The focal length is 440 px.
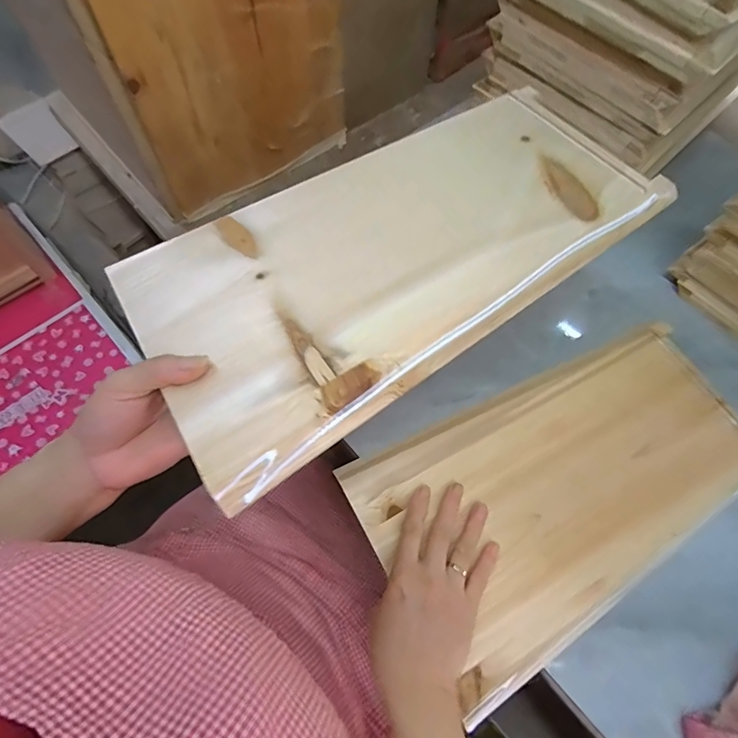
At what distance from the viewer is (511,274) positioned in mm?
346

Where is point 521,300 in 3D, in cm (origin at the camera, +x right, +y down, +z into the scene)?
(12.1, -5.5, 34.8)

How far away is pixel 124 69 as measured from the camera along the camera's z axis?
0.427m

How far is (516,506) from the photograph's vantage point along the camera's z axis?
1.466ft

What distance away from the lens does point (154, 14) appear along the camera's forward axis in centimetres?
41.4

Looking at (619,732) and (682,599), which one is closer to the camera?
(619,732)

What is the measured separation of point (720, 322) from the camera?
561 mm

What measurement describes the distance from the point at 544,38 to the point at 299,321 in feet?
1.527

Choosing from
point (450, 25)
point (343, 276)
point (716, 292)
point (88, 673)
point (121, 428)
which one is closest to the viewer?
point (88, 673)

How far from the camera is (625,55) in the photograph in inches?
17.91

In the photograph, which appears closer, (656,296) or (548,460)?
(548,460)

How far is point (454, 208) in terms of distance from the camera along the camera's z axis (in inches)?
15.06

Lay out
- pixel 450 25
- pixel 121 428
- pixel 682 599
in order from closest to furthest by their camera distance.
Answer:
pixel 121 428, pixel 682 599, pixel 450 25

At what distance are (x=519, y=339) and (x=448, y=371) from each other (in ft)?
0.314

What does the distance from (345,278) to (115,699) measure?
28.5 cm

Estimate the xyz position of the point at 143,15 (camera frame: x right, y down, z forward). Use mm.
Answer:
(-210, -329, 408)

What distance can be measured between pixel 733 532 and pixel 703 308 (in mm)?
277

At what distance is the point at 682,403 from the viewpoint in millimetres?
500

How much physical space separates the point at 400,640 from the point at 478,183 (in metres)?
0.399

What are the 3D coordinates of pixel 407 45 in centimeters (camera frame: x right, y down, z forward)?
(6.0, -49.7, 67.5)

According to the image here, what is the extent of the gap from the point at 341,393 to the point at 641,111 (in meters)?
0.472

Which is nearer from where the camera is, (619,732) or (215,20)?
(619,732)

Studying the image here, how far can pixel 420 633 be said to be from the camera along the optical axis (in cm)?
36.3
